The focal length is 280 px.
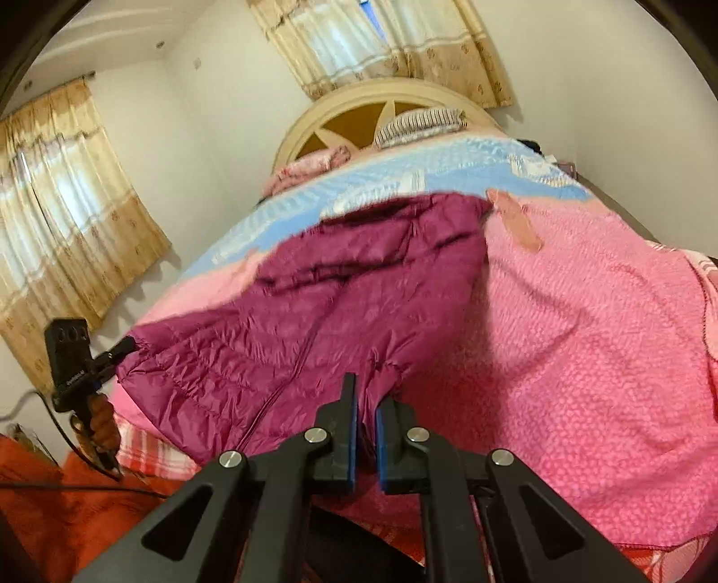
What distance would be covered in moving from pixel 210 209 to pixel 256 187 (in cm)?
47.6

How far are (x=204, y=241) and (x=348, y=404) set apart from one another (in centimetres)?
246.6

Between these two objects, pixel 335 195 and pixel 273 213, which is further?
pixel 273 213

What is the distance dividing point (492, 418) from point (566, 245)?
25.7cm

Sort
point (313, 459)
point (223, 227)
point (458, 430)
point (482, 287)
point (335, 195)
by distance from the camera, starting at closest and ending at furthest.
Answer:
1. point (313, 459)
2. point (458, 430)
3. point (482, 287)
4. point (335, 195)
5. point (223, 227)

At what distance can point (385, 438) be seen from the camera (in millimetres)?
82

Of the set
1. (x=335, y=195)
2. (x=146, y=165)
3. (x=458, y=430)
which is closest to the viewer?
(x=458, y=430)

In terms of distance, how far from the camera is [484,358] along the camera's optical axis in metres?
0.232

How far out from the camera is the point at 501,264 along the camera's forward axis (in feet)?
1.021

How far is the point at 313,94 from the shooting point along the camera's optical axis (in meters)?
1.651

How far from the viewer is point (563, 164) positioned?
1.339m

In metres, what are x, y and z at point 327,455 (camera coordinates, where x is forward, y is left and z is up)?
(0.073, 0.009, -0.044)

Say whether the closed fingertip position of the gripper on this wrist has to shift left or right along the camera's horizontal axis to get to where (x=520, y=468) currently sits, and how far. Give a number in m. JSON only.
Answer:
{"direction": "right", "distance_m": 0.044}

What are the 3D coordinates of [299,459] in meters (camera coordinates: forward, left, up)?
(0.066, 0.016, -0.042)

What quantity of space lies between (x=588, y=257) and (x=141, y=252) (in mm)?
2254

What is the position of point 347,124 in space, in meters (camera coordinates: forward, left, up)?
(1.758, 0.091, 1.360)

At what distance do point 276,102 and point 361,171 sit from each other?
139.3 centimetres

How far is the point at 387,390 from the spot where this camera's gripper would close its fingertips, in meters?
0.022

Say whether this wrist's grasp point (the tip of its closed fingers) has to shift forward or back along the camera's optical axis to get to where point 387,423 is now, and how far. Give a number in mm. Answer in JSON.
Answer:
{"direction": "back", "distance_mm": 40}

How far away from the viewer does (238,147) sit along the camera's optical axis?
204.7 cm

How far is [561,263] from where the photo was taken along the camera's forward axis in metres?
0.268

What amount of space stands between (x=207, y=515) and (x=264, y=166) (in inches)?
101.80

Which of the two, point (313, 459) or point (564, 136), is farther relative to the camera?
point (564, 136)

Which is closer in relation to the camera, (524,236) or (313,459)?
(313,459)

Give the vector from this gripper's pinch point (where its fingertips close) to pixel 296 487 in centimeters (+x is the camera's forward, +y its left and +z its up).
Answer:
(-7.3, 1.7, -0.8)

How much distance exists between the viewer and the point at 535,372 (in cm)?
20.0

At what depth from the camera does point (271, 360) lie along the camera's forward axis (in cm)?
25.7
